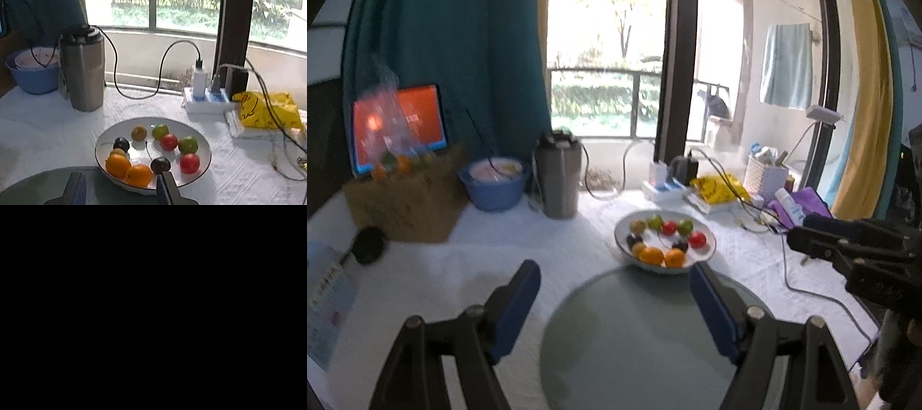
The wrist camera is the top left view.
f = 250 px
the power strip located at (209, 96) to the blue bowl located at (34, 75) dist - 39.3 cm
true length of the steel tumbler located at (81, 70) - 17.9 cm
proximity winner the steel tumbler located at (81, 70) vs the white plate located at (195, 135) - the white plate
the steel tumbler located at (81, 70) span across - 8.9 cm
